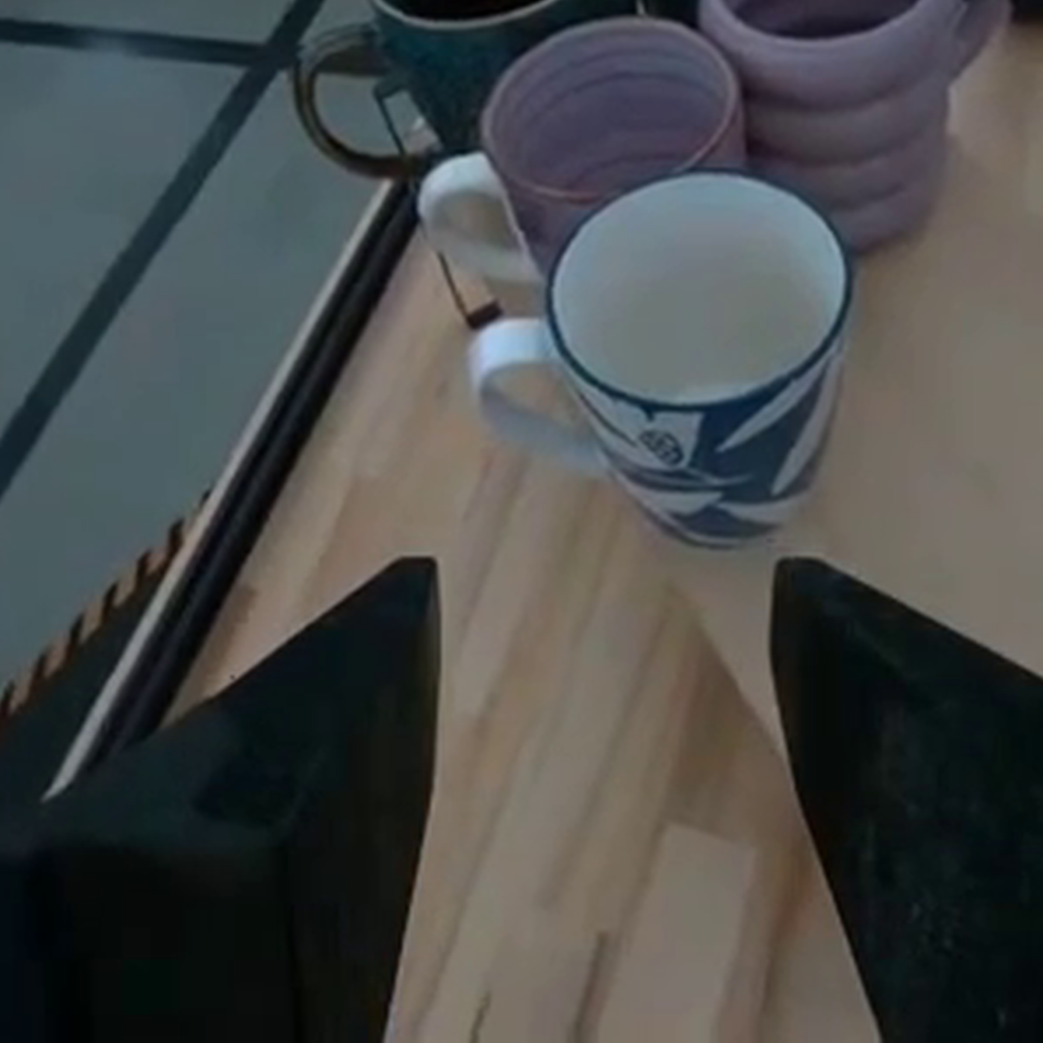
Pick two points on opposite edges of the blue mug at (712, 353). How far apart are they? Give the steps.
Actual span ≈ 8.9 cm
Edge pixels: (557, 264), (829, 421)
Span in the image = √((829 − 557)² + (421 − 264)²) = 314 px
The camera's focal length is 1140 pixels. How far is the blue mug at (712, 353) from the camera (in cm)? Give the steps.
Depth = focal length × actual span / span in the image = 1140 × 8.9 / 314 = 32.3 cm
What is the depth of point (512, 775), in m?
0.509
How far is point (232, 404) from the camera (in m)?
1.776
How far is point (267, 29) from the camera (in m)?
2.275
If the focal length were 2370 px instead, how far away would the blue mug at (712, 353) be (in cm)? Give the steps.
Depth = focal length × actual span / span in the image = 2370 × 8.9 / 314 = 67.2 cm
